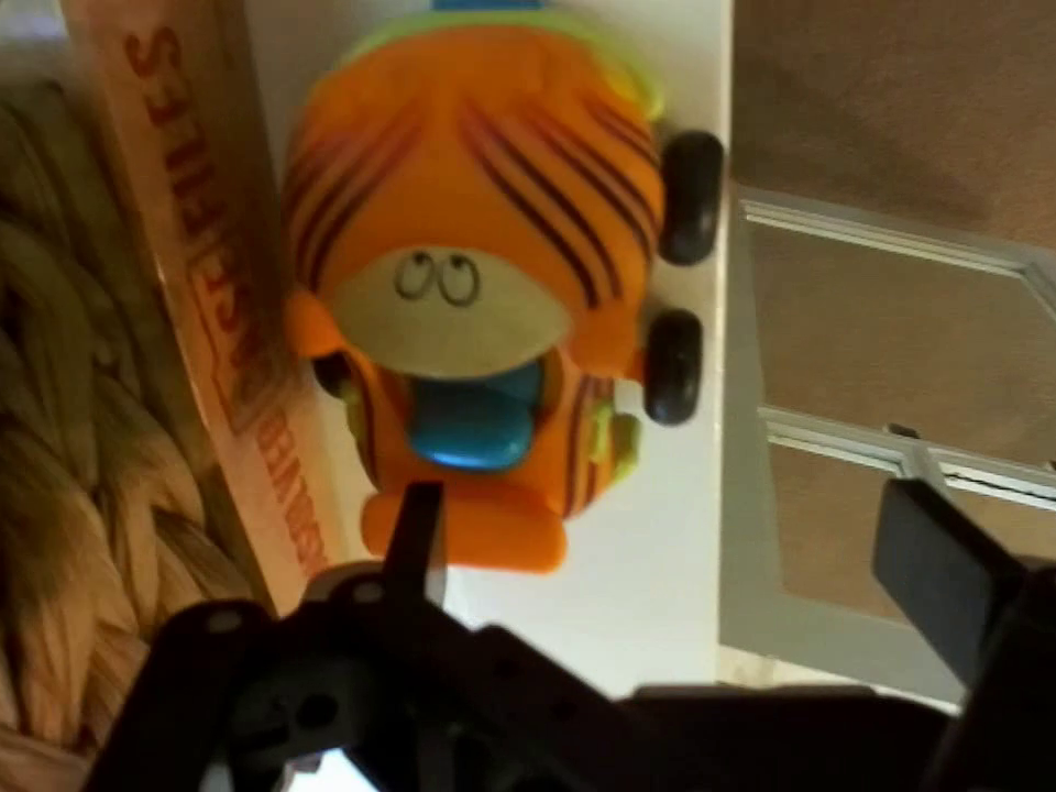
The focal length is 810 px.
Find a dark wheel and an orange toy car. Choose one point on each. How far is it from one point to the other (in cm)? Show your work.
Dark wheel: at (692, 161), depth ≈ 17.7 cm
Orange toy car: at (487, 199), depth ≈ 14.3 cm
Difference in the image plane ≈ 4.7 cm
Depth difference = 17.7 − 14.3 = 3.4 cm
Total distance = √(difference in the image plane² + depth difference²) = √(4.7² + 3.4²) = 5.8 cm
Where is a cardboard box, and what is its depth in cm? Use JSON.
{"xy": [160, 47], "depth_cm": 16.0}
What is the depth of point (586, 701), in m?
0.09
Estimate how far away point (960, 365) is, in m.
1.13
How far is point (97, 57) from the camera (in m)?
0.15
